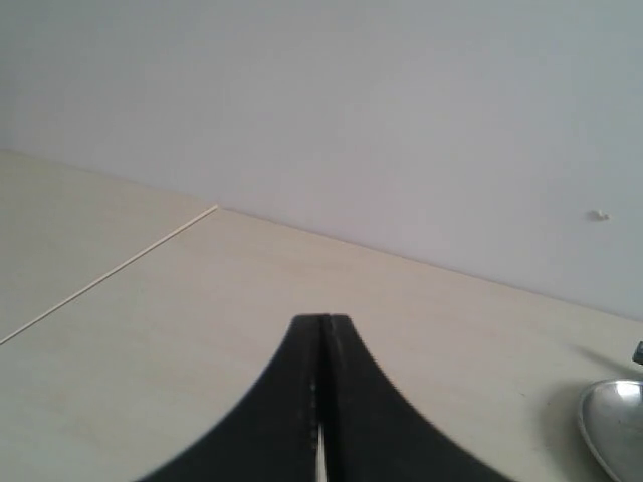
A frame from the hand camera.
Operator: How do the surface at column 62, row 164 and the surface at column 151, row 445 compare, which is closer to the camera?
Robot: The surface at column 151, row 445
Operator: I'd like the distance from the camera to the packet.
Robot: No packet in view, so I can't say.
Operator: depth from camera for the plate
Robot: Approximately 17.0 in
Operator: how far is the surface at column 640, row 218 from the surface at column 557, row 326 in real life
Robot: Approximately 6.5 in
